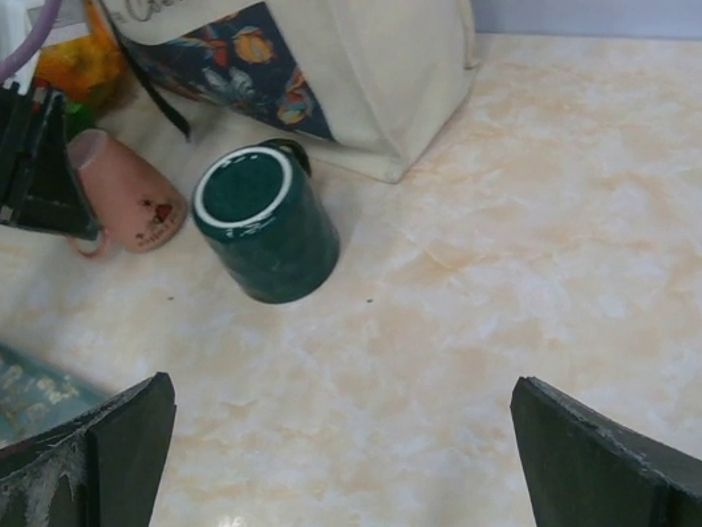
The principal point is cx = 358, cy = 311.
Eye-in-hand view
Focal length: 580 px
Operator: With the camera at the origin and axes x forward, y right, z down, what are the coordinates of the dark green mug in mm?
Robot: (367, -62, -58)
